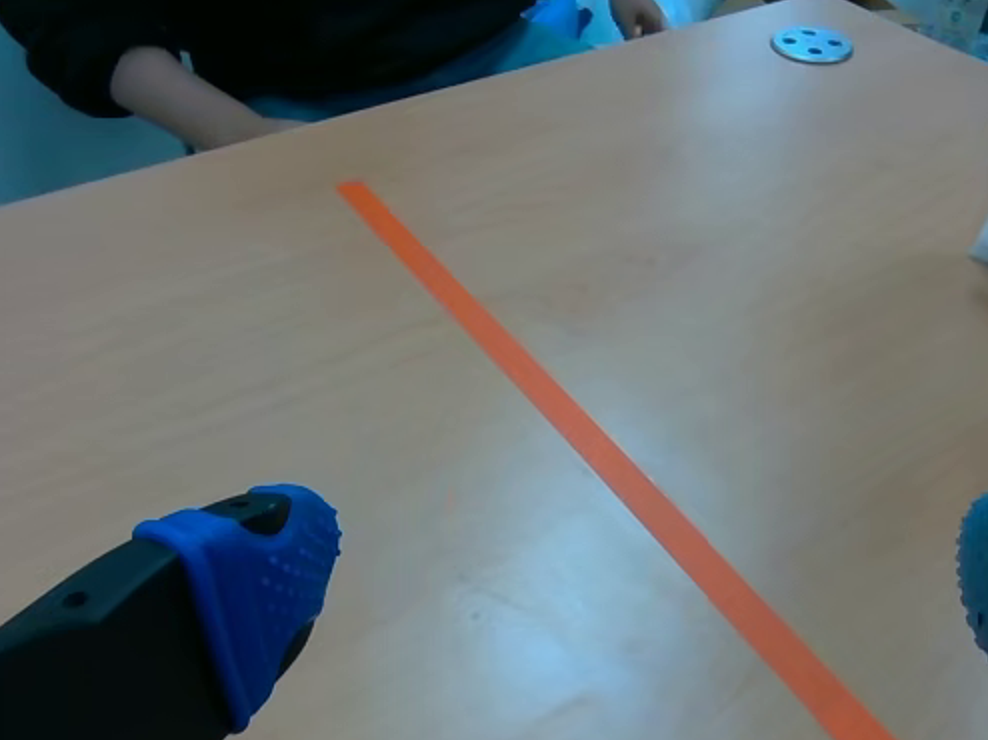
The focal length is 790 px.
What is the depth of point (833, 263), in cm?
52.3
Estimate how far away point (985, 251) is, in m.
0.527
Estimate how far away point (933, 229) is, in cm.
55.4
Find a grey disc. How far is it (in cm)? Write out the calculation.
Pixel: (809, 45)
Endpoints: (773, 45), (853, 45)
Size in the image = 853 − 773 = 80 px
Physical size ≈ 7.8 cm
Distance from the camera = focal length × physical size ÷ size in the image = 790 × 7.8 ÷ 80 = 77.0 cm
